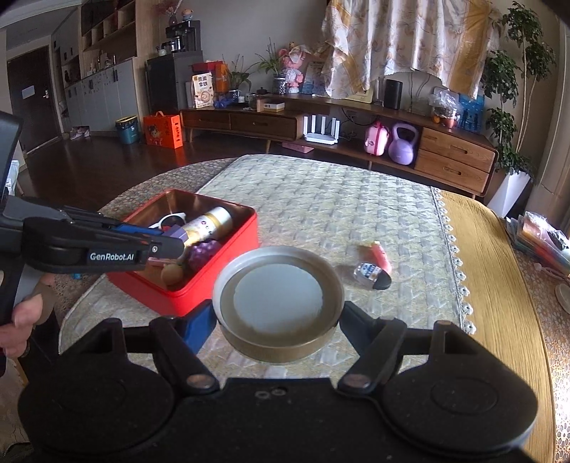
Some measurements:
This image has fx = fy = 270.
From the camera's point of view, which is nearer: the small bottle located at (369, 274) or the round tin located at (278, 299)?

The round tin is closer.

